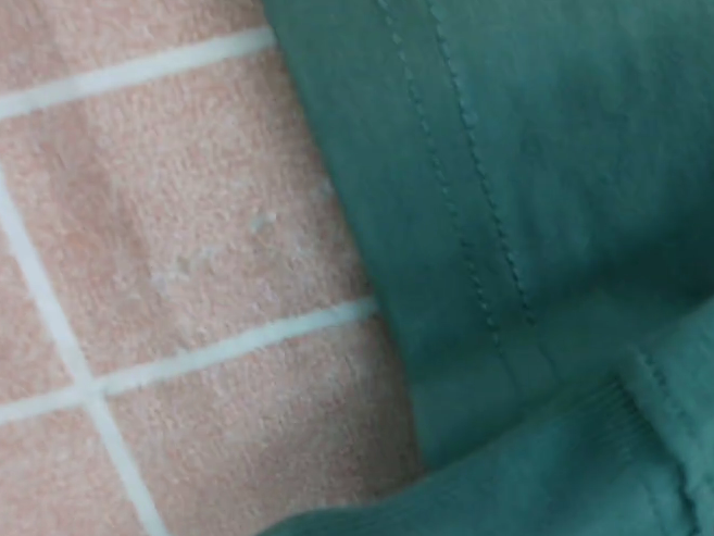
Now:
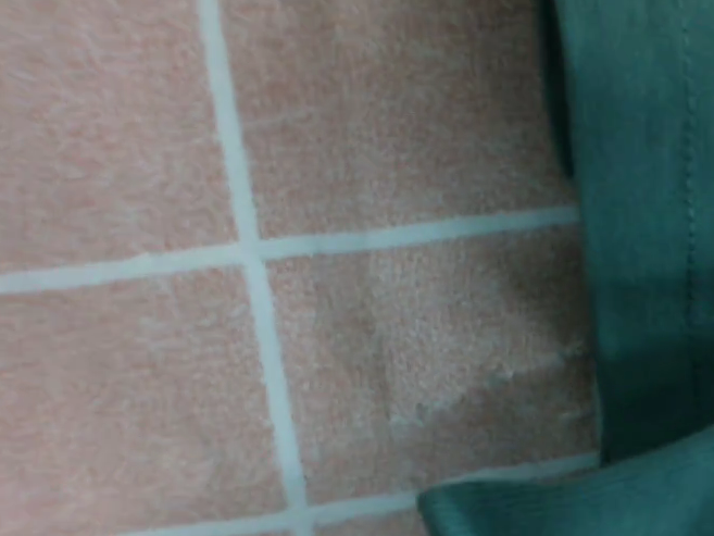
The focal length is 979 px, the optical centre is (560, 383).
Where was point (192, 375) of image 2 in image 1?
out of view
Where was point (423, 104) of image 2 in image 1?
out of view
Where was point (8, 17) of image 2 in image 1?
out of view
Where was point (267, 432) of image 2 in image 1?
[28, 305]
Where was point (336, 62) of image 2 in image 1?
out of view
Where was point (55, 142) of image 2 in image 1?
out of view
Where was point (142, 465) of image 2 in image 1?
out of view
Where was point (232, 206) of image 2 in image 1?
out of view
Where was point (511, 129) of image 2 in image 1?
out of view
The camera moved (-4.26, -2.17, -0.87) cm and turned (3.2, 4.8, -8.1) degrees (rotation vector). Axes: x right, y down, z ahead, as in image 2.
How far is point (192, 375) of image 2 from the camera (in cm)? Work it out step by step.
Match in image 1: out of view, so can't triangulate
Depth by eye ≈ 13.8 cm
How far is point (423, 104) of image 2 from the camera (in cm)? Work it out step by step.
Match in image 1: out of view, so can't triangulate
Depth by eye ≈ 13.5 cm
